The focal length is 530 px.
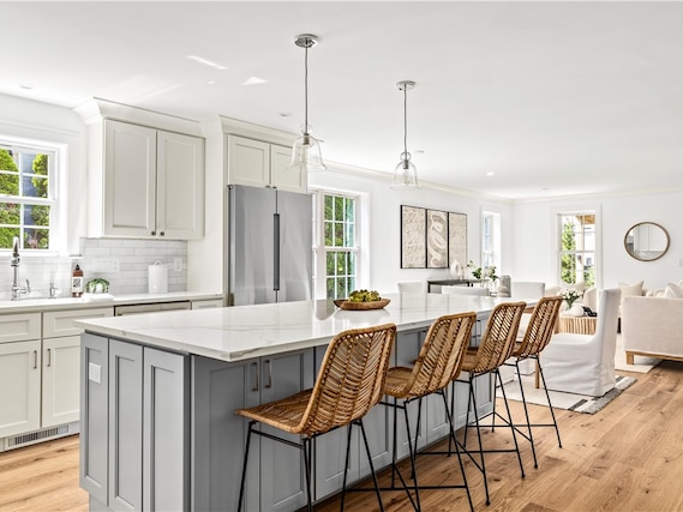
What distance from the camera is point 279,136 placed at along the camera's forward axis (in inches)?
196

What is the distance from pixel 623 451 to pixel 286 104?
10.9 ft

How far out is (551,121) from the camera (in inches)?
178

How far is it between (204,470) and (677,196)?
9071 millimetres

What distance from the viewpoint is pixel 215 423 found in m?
1.98

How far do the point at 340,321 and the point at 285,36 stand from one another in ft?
5.11

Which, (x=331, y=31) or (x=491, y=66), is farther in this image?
(x=491, y=66)

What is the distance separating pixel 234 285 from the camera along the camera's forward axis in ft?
14.9

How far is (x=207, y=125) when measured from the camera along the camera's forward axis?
15.1ft

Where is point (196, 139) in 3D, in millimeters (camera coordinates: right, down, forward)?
(-1280, -1027, 4667)

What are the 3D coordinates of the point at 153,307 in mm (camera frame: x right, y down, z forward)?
(-1401, 384, 3939)

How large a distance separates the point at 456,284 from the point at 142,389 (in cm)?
667

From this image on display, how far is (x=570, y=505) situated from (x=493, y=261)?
25.5 ft

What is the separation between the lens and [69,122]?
4150 mm

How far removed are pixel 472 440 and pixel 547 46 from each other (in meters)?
2.44

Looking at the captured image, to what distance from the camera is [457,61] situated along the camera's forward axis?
3178 millimetres

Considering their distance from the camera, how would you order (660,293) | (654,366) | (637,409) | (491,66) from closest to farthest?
(491,66) < (637,409) < (654,366) < (660,293)

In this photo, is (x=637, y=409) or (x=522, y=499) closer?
(x=522, y=499)

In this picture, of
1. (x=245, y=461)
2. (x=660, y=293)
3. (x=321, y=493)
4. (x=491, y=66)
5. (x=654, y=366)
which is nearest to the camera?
(x=245, y=461)

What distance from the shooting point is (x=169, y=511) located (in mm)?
1968

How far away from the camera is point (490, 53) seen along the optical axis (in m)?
3.04

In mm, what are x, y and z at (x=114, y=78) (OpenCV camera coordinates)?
(-1496, -1172, 3495)

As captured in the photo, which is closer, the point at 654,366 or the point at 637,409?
the point at 637,409
